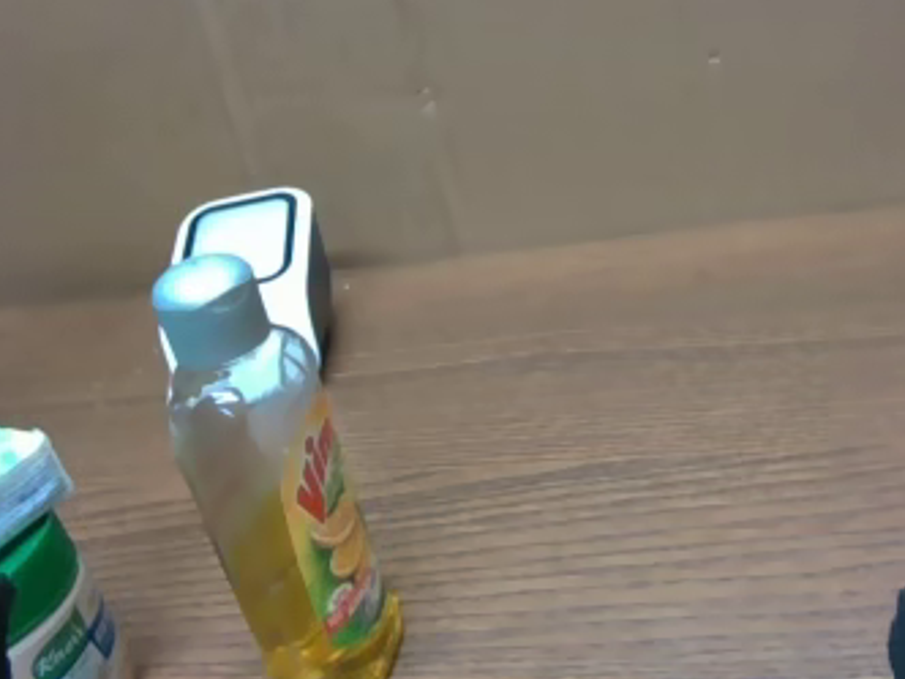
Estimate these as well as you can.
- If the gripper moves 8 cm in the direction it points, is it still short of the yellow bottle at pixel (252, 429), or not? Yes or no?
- Yes.
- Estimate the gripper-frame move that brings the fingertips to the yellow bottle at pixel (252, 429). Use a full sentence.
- In the gripper's own frame, the offset from the fingertips to the yellow bottle at pixel (252, 429) is 6.8 cm left, 7.9 cm down and 15.4 cm forward.
